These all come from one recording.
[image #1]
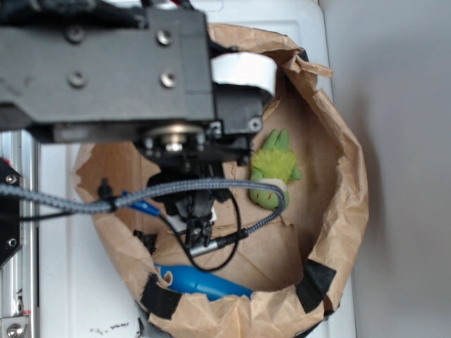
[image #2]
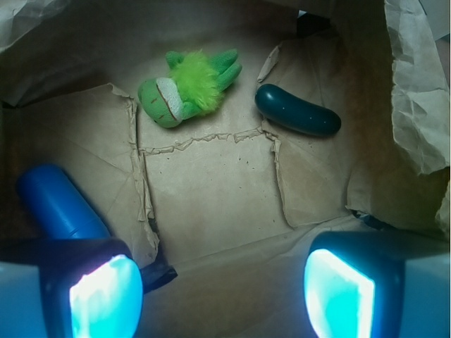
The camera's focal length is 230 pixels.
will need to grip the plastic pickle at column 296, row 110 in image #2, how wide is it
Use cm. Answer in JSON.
{"answer_cm": 2.2}

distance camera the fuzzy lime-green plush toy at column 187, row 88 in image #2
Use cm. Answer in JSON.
{"answer_cm": 15.5}

